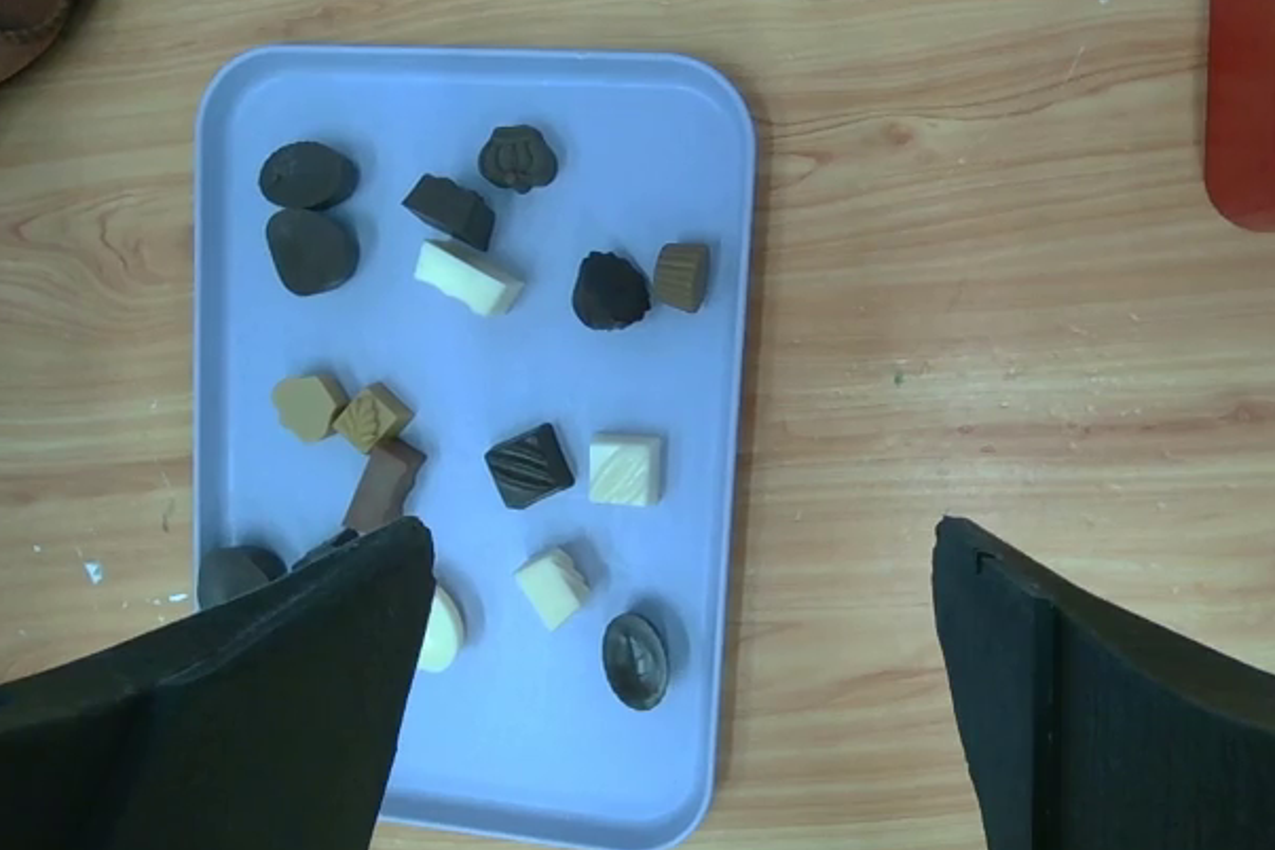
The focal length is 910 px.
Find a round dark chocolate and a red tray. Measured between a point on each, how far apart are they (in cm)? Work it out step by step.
Round dark chocolate: pixel (311, 244), depth ≈ 34.4 cm
Red tray: pixel (1269, 197), depth ≈ 27.9 cm
Difference in the image plane ≈ 32.4 cm
Depth difference = 34.4 - 27.9 = 6.5 cm
Straight-line distance = sqrt(difference in the image plane^2 + depth difference^2) = sqrt(32.4^2 + 6.5^2) = 33.0 cm
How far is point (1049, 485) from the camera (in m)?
0.337
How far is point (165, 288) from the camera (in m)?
0.377
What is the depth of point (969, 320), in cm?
33.5
